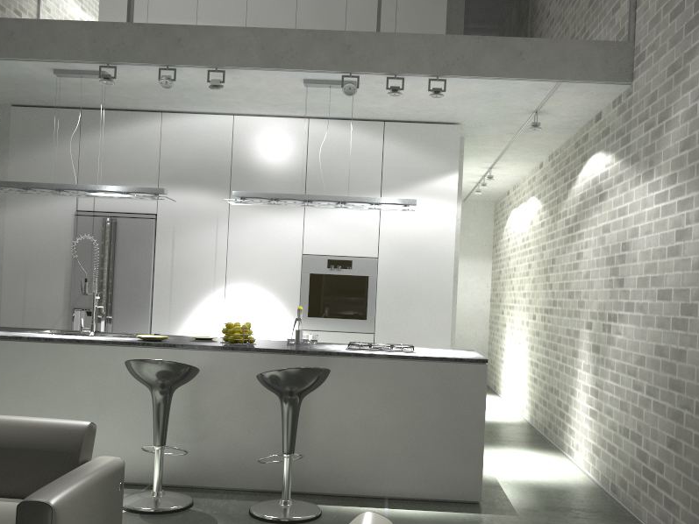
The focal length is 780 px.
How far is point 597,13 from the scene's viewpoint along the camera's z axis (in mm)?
6752

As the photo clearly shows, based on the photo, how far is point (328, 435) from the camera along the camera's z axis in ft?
17.2

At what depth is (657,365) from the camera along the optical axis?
15.7ft

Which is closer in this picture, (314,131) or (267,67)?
(267,67)

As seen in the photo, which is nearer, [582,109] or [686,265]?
[686,265]

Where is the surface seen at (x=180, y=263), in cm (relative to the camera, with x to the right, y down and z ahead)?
(-157, 1, 725)

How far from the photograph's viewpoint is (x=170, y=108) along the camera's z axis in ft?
23.7

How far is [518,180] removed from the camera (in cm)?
1045

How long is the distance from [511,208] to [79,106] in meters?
6.07

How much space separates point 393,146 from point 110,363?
328 centimetres

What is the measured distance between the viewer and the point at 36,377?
5.34 meters

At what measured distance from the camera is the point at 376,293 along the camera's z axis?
716 cm

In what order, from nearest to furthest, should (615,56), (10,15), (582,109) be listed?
(615,56) → (582,109) → (10,15)

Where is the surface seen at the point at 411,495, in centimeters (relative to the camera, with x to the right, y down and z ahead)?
(42, 158, 519)

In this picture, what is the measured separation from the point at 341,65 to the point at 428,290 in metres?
2.33

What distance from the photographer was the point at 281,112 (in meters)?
7.16

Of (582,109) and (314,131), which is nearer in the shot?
(582,109)

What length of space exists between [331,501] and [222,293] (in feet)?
8.90

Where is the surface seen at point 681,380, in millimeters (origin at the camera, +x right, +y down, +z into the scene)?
(1894, 679, 4384)

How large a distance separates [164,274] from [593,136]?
404cm

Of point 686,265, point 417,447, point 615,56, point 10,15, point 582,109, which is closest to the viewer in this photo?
point 686,265

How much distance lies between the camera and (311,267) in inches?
283

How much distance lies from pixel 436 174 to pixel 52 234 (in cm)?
362
